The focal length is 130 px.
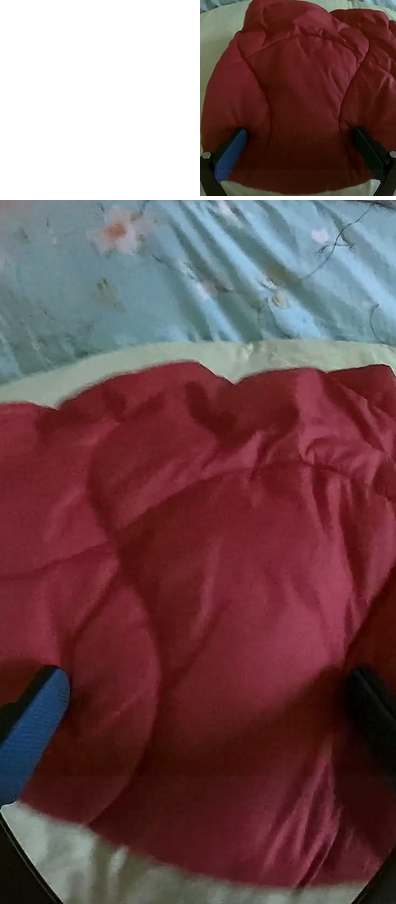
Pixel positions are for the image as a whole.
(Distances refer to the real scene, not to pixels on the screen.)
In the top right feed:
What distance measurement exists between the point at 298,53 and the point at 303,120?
8.4 cm

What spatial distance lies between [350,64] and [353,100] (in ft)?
0.16

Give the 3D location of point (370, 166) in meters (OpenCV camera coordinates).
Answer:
(0.054, 0.053, 0.077)

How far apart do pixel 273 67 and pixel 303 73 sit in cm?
3.8

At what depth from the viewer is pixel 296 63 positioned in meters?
0.15

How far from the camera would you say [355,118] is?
12.7cm

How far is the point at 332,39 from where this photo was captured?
0.17 metres

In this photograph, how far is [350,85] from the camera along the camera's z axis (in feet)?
0.47

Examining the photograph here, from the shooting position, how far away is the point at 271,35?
0.18 meters

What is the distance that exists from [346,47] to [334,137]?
12.6 cm

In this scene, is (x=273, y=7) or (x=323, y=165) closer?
(x=323, y=165)

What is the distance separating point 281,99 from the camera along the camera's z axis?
0.14 meters

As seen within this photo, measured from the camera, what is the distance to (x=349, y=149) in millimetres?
118

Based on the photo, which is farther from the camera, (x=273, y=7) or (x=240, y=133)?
(x=273, y=7)

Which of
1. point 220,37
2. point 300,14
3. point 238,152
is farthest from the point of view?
point 220,37

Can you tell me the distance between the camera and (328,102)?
0.13m

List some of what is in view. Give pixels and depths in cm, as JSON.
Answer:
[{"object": "red jacket", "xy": [308, 77], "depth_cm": 14.2}]

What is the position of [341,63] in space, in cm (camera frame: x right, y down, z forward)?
(5.5, -4.2, 15.2)
